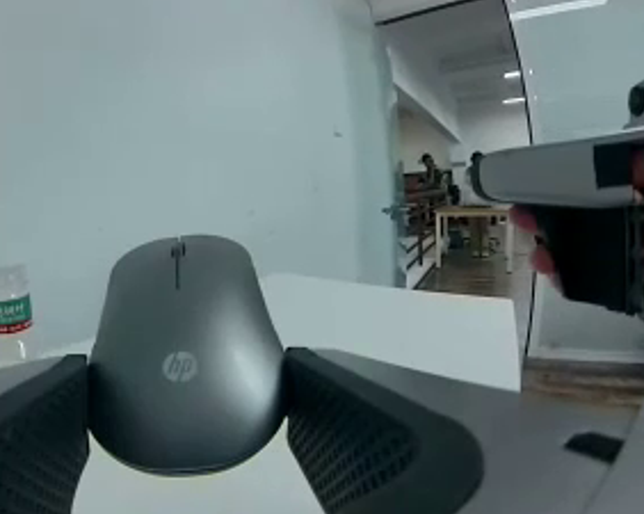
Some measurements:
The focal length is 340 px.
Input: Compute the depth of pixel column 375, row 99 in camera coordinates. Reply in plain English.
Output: 2.05 m.
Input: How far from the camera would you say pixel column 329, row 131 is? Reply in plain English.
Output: It's roughly 1.53 m from the lens.
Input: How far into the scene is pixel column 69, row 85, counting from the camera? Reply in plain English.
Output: That's 0.49 m.
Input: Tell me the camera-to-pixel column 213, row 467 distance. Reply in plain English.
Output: It's about 0.08 m away.
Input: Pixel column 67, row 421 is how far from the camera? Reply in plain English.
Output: Roughly 0.07 m.
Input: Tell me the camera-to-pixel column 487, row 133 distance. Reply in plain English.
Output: 5.72 m, roughly.
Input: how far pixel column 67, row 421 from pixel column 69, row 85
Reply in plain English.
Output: I get 0.71 m.
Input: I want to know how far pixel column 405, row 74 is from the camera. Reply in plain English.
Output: Close to 3.36 m.
